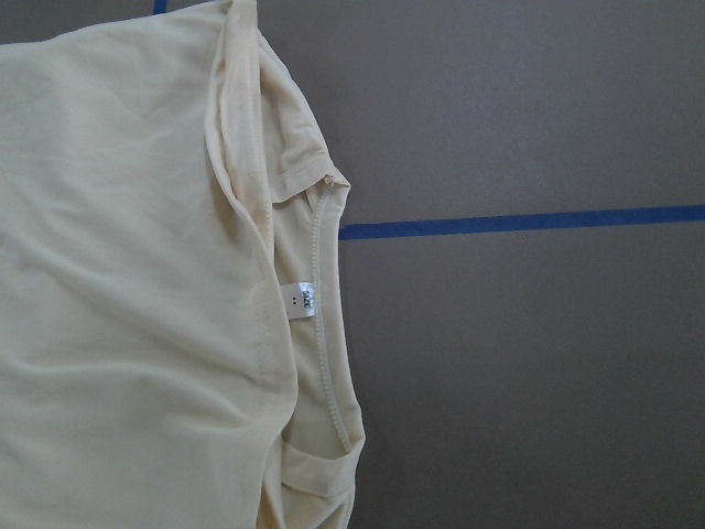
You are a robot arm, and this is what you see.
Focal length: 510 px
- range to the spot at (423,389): 10.9 inches.
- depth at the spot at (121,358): 11.5 inches.
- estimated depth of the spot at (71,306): 12.0 inches.
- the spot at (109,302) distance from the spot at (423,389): 7.4 inches.
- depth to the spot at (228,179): 12.3 inches.
